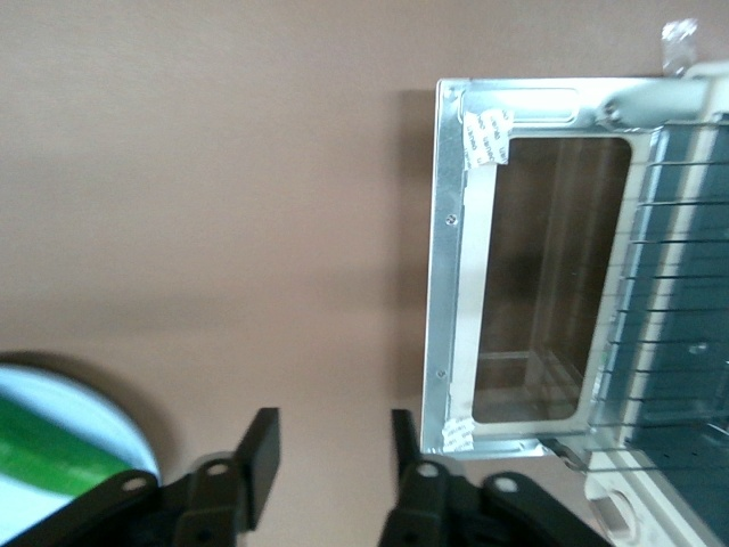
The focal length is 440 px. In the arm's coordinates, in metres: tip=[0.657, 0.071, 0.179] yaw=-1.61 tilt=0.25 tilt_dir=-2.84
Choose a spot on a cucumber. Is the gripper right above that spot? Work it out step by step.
Cucumber: pixel (46, 445)
Going straight down, the gripper lands at: (335, 257)
Error right in the image ≈ -0.231 m
Error up in the image ≈ -0.134 m
Image right, in the arm's axes = (cos(yaw), sin(yaw)) = (cos(-1.61), sin(-1.61)) = (-0.039, -0.999)
Image up, in the arm's axes = (-sin(yaw), cos(yaw)) = (0.999, -0.039)
Move = error right × image right + error up × image up = -0.231 × (-0.039, -0.999) + (-0.134) × (0.999, -0.039) = (-0.125, 0.236) m
Target = tip + move = (0.657, 0.071) + (-0.125, 0.236) = (0.532, 0.307) m
Length of the move = √((-0.125)² + 0.236²) = 0.267 m
Lined up (within 0.02 m)? 0.267 ≥ 0.02, so no
